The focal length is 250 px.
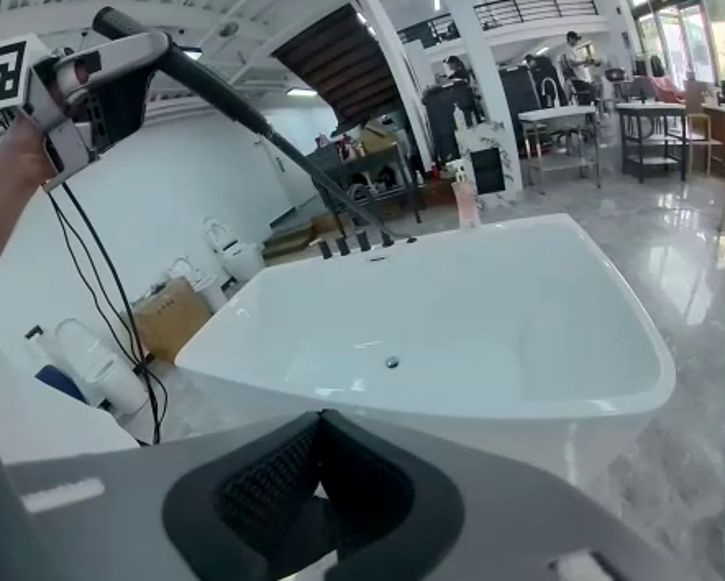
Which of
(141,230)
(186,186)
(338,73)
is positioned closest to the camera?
(141,230)

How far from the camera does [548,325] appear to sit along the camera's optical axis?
30.99 inches

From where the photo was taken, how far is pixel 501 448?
41.2 cm

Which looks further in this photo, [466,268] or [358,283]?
[358,283]

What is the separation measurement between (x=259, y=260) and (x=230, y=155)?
1936 mm

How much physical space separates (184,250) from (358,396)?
320.4 centimetres

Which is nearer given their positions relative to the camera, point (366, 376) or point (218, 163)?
point (366, 376)

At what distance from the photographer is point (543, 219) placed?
773 mm

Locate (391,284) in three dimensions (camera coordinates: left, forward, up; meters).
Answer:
(-0.122, 1.056, 0.025)

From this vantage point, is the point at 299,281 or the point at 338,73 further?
the point at 338,73

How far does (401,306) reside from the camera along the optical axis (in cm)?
107.8

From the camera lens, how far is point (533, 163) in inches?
92.48

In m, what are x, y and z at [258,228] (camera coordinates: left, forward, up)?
(1.717, 3.834, 1.040)

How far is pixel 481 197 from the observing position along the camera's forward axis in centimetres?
230.3

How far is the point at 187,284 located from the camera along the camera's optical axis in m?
1.944

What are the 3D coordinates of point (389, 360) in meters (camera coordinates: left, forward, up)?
(-0.126, 1.108, -0.315)

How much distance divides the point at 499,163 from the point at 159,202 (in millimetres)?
3759

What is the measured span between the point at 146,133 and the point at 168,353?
279.5 centimetres

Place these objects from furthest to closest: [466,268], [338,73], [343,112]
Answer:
[343,112] > [338,73] > [466,268]

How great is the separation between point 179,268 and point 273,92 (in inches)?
155.36

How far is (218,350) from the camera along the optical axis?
0.996 m

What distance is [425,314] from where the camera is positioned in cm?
105.5

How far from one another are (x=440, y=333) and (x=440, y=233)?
1.386ft
